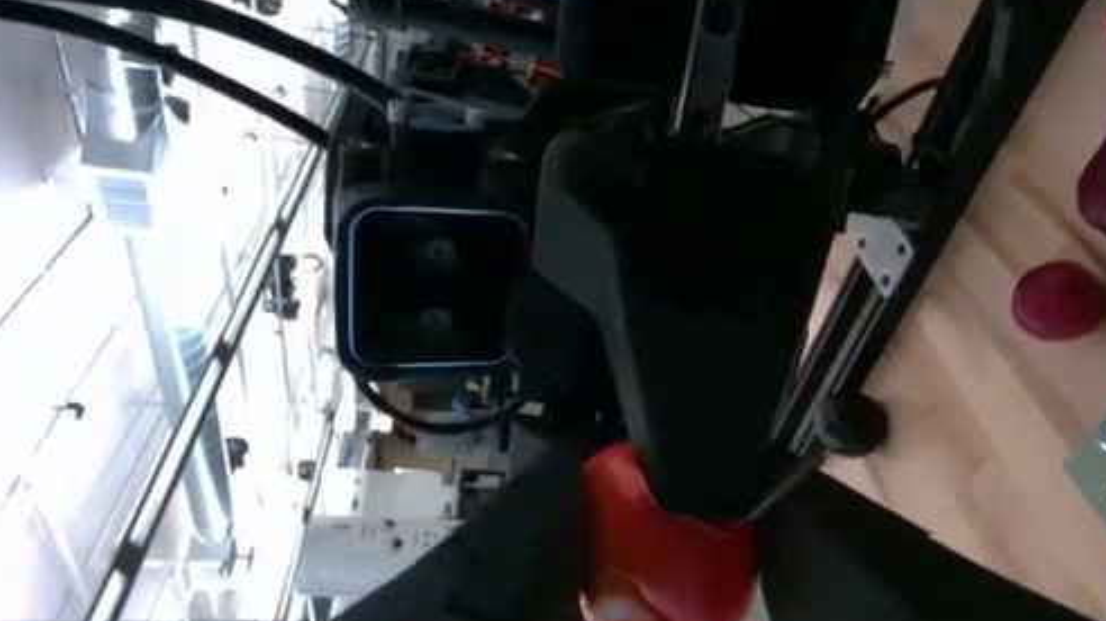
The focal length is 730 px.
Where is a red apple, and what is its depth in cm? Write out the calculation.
Position in the image: (1062, 298)
Edges: (1061, 262), (1061, 338)
Size in the image = 338 - 262 = 76 px
Physical size: about 4.3 cm
Distance from the camera = focal length * physical size / size in the image = 730 * 4.3 / 76 = 41.3 cm
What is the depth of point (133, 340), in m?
4.044
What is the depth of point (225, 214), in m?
4.208
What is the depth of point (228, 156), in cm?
415.5
